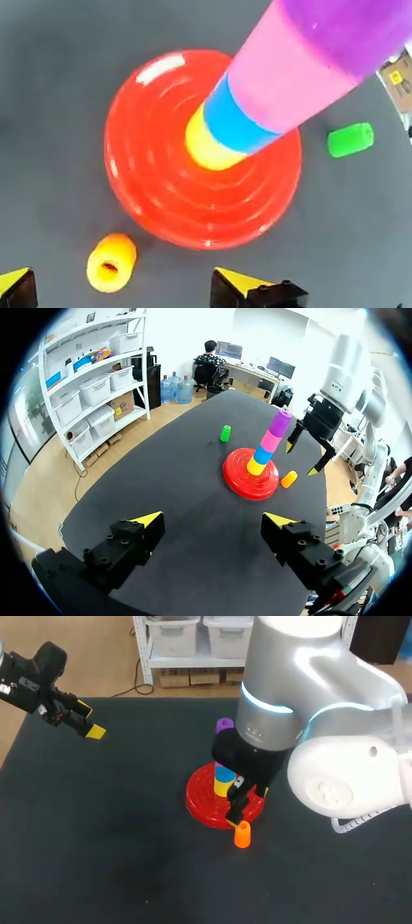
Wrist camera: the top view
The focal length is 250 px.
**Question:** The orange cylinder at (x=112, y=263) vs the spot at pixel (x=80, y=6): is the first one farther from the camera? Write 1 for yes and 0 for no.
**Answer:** 0

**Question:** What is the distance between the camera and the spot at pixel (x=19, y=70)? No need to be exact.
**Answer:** Close to 18 centimetres.

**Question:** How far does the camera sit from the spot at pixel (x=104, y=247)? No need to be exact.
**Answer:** Depth: 14 centimetres.

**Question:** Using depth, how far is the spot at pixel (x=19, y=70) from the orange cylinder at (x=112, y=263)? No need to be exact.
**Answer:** Roughly 21 centimetres.

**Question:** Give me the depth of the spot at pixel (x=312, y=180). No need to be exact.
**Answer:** I'd estimate 23 centimetres.

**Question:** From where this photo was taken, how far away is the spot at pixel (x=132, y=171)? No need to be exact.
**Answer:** 17 centimetres or so.

